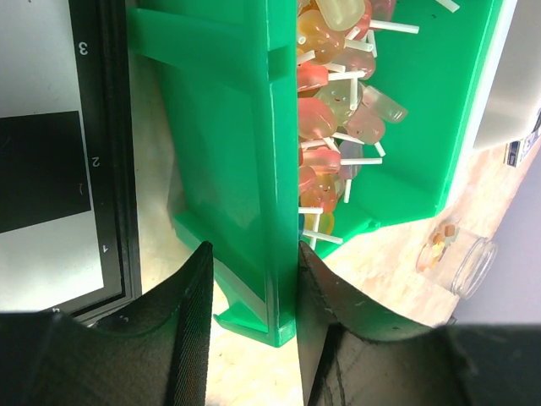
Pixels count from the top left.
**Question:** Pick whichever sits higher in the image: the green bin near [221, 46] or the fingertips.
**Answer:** the green bin near [221, 46]

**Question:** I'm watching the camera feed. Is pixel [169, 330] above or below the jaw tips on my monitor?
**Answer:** below

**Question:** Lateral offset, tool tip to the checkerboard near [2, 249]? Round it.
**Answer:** 0.08 m left

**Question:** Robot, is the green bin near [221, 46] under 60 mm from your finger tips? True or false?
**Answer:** false

